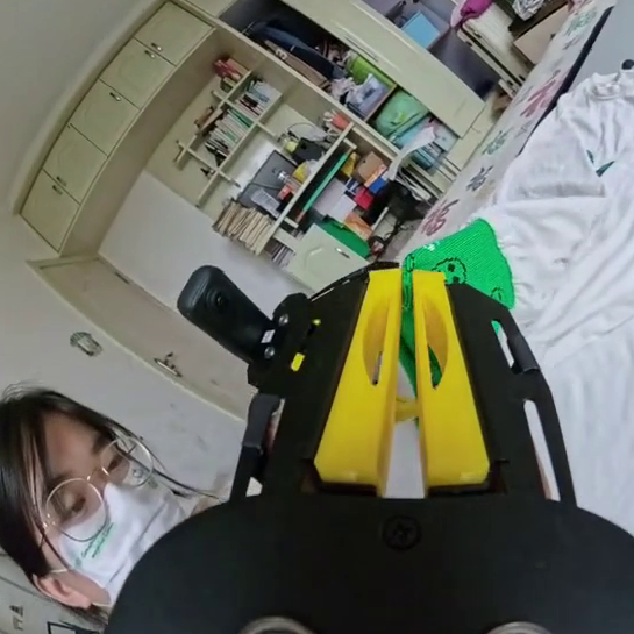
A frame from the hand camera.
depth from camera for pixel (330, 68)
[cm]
284 cm.
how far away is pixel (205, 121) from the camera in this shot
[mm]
3347 mm.
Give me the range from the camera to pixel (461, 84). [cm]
275 cm.
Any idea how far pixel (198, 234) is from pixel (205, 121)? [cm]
132 cm.
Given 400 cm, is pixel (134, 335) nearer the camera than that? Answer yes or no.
Yes.
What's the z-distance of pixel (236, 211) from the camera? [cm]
313 cm.
